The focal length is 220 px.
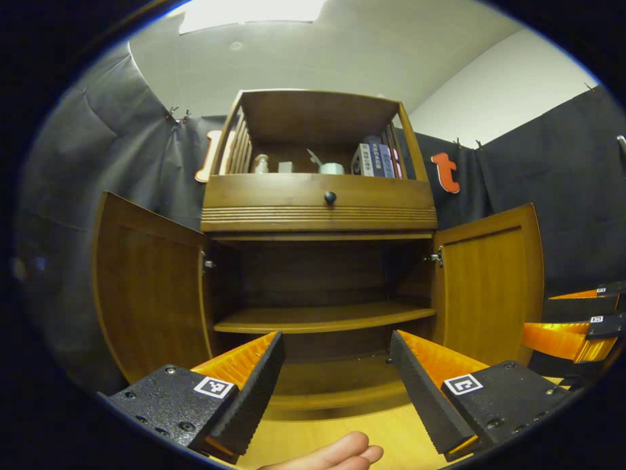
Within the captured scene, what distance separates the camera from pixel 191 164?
0.815 metres

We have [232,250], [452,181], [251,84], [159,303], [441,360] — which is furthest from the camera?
[251,84]

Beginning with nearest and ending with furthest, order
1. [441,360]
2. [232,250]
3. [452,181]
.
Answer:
[441,360], [232,250], [452,181]

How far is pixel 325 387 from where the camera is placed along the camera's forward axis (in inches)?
18.30

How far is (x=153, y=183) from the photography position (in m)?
0.653

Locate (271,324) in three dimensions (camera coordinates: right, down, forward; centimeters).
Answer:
(-9.5, 22.3, 43.4)

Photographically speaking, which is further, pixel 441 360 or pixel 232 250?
pixel 232 250

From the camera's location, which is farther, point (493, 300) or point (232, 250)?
point (232, 250)

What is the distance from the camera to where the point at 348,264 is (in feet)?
2.486

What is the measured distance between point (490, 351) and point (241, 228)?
57.0 centimetres

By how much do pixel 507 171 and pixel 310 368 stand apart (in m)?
1.473

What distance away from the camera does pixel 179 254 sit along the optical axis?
0.335 metres

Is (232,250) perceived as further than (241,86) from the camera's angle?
No

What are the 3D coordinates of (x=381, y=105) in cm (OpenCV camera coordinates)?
(22.7, -52.2, 60.7)

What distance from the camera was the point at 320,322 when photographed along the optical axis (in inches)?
17.77

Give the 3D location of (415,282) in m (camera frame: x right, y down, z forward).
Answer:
(0.293, 0.156, 0.562)

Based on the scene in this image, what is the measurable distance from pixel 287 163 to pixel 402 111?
46.8 cm

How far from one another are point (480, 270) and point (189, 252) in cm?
55.9

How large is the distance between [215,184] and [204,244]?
0.498 feet

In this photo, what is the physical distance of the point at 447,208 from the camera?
3.008 feet

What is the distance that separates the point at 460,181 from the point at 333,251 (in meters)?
0.864

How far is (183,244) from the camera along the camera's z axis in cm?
35.1

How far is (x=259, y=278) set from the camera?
28.10 inches
